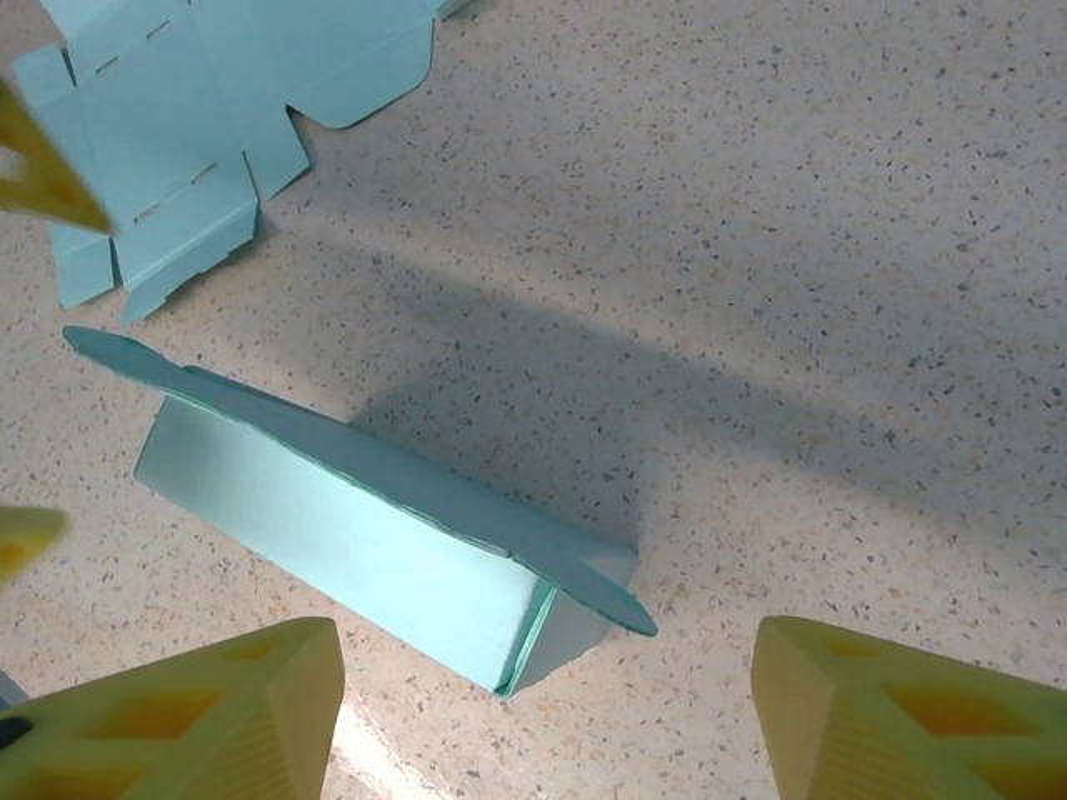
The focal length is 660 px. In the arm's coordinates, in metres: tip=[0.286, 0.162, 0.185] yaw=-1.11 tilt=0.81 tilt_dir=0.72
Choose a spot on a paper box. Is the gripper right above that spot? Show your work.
Paper box: at (335, 517)
Going straight down, the gripper lands at: (664, 629)
Offset right in the picture ≈ -0.082 m
Offset up in the picture ≈ 0.033 m
Picture right, in the arm's axes = (cos(yaw), sin(yaw)) = (cos(-1.11), sin(-1.11)) = (0.445, -0.896)
Picture up, in the arm's axes = (-sin(yaw), cos(yaw)) = (0.896, 0.445)
Move = offset right × picture right + offset up × picture up = -0.082 × (0.445, -0.896) + 0.033 × (0.896, 0.445) = (-0.007, 0.088) m
Goal = tip + move = (0.286, 0.162) + (-0.007, 0.088) = (0.279, 0.250) m
Distance to move = √((-0.007)² + 0.088²) = 0.088 m
Lined up (within 0.02 m)? 0.088 ≥ 0.02, so no
